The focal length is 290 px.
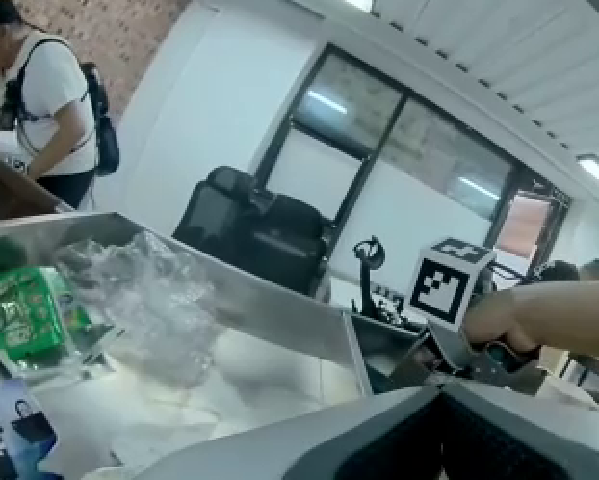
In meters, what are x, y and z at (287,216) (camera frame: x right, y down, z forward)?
(-0.061, -0.118, 1.569)

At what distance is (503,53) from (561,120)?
0.928 meters

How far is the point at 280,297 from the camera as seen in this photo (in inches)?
15.09

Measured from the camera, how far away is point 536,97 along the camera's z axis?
1775 millimetres

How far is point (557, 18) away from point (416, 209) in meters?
2.108

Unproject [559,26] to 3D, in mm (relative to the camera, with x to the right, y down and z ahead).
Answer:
(1457, -1396, 1040)

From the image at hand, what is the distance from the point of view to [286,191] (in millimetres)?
2971

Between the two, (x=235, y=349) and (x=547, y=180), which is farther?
(x=547, y=180)

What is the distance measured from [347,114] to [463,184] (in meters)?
1.420

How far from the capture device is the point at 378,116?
2.722 metres

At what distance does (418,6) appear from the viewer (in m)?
1.771

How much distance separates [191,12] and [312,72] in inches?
51.47

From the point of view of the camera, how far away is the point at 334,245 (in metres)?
2.936

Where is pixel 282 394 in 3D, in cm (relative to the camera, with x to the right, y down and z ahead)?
(-2.7, 16.1, 30.6)

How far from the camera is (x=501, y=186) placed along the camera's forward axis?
2.636 m

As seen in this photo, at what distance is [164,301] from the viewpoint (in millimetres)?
301

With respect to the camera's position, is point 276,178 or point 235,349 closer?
point 235,349

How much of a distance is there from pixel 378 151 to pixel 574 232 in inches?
100.18

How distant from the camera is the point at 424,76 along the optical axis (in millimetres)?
2410

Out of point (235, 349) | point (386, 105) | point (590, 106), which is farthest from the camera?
point (386, 105)

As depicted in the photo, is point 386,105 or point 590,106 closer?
point 590,106

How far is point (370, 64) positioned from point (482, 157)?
1.558 m

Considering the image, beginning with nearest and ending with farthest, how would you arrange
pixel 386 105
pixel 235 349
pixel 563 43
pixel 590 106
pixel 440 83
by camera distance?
pixel 235 349 < pixel 563 43 < pixel 590 106 < pixel 440 83 < pixel 386 105
